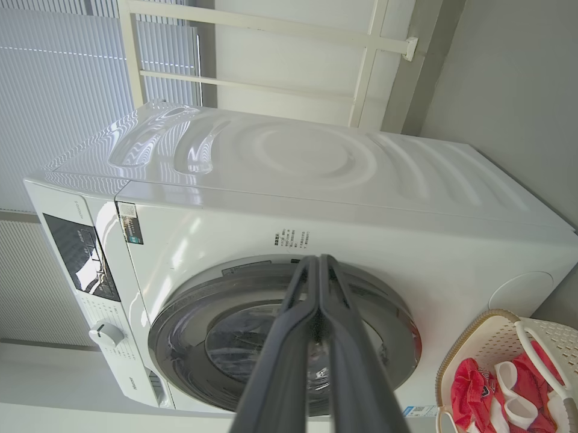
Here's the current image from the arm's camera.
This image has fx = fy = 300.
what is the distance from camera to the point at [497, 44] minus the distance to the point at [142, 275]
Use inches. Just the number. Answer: 10.3
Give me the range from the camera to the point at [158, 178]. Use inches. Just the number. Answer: 18.6
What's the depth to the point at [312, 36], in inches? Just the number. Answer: 45.4
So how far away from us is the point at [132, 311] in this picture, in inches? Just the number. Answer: 21.0
